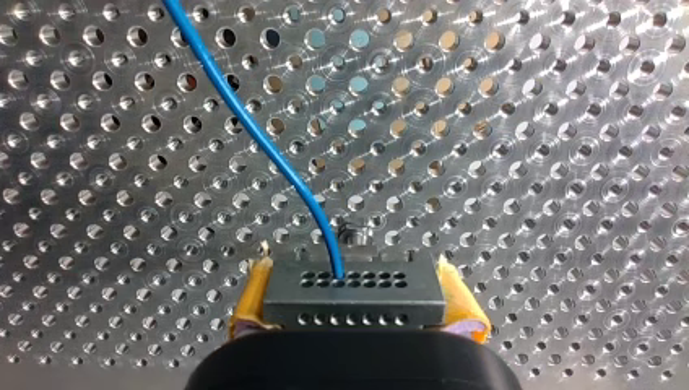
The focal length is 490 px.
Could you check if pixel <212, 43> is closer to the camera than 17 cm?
No
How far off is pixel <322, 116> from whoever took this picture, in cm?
Around 23.8 cm
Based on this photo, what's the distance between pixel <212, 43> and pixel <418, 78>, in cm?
Around 9.6 cm
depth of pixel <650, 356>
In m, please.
Around 0.296 m
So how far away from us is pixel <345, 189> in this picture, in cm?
Around 25.4 cm
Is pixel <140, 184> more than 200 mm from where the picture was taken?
Yes
